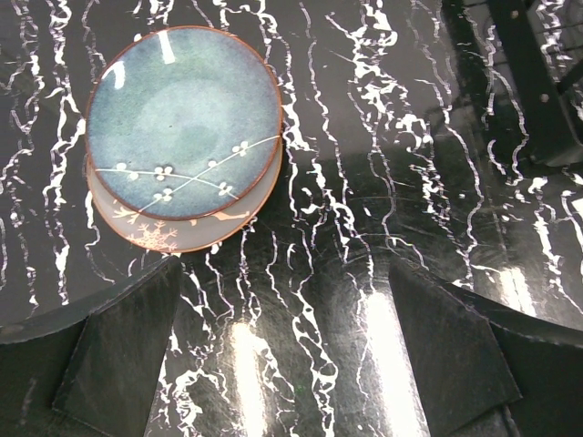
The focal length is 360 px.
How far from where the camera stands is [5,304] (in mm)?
392

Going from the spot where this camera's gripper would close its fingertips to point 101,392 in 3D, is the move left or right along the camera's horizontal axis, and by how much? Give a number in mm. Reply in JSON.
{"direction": "left", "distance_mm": 45}

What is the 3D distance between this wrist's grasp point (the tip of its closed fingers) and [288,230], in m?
0.236

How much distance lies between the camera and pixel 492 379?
0.076 m

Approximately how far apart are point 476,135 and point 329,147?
16.4 cm

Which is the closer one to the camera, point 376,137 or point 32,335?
point 32,335

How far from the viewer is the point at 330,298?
0.367 m

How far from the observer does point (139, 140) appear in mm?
387

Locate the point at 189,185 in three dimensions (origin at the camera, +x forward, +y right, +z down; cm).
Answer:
(37.5, -10.9, -3.9)

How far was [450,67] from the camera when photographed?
410 mm

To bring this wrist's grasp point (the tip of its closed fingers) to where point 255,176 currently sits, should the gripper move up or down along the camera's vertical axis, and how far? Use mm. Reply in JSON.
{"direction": "up", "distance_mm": 65}

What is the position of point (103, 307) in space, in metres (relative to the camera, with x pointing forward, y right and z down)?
(0.090, -0.049, 0.022)

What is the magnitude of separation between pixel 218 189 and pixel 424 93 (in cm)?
25.9

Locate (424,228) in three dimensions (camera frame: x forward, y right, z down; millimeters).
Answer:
(375, 139, 8)

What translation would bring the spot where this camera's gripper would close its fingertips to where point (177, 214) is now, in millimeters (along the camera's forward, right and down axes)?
(208, -115, -27)

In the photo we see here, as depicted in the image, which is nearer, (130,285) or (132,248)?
(130,285)

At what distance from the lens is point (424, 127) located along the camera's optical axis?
0.398 m

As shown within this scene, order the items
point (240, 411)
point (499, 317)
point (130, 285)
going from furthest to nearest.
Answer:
1. point (240, 411)
2. point (130, 285)
3. point (499, 317)

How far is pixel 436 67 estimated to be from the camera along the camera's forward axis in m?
0.412

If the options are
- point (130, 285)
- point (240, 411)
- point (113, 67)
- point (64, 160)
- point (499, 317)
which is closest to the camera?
point (499, 317)

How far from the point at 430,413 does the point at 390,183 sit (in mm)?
303

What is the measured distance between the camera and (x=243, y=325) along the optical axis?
368 mm

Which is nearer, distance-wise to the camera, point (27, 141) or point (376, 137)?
point (376, 137)

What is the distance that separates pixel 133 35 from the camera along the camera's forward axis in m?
0.453

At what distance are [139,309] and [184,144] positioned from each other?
12.14 inches

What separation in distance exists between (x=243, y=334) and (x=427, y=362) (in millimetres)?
282

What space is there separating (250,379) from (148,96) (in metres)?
0.323
